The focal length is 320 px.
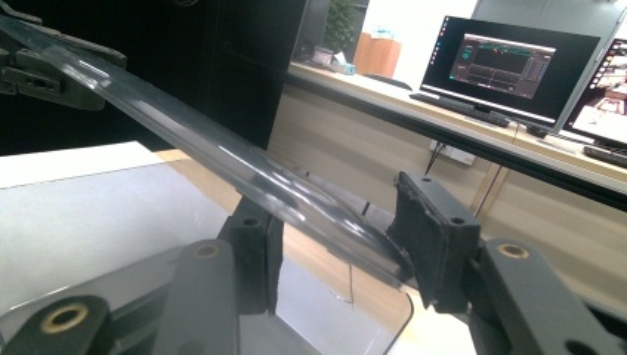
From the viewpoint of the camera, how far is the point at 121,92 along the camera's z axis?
0.381ft

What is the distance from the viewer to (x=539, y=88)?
133.8 cm

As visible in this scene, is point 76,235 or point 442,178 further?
point 442,178

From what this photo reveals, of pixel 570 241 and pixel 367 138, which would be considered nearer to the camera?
pixel 570 241

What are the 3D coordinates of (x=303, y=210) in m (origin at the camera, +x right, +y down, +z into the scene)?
(-0.002, 0.008, 0.079)

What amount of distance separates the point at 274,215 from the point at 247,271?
1.5cm

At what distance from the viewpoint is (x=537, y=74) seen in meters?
1.331

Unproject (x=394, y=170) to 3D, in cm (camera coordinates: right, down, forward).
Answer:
(35.8, -2.7, 141.7)

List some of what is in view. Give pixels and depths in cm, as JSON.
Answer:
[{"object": "monitors", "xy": [507, 67], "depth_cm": 138.9}]

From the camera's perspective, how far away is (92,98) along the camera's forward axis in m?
0.183

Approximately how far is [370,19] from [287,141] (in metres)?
2.953

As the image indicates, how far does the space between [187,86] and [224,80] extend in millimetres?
193

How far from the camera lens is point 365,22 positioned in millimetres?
3979

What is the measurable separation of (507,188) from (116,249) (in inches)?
50.77

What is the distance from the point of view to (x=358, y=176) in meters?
1.530

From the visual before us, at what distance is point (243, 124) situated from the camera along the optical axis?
1.423m

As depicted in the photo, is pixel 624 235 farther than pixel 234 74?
No

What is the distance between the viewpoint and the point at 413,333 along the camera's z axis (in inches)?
12.87
